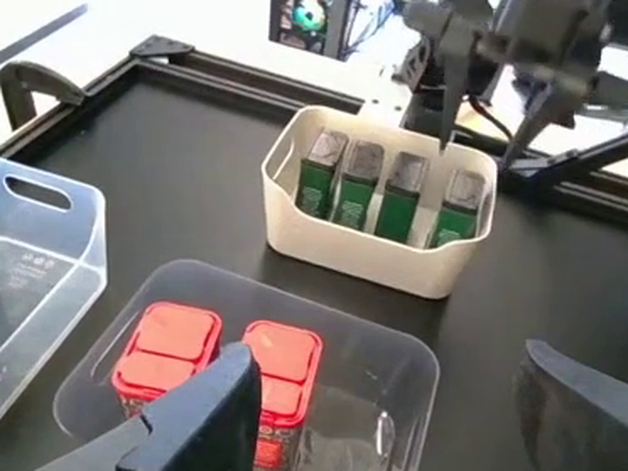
TCP-closest the red-topped spice container at [171, 348] or the black lid at [411, 164]	The red-topped spice container.
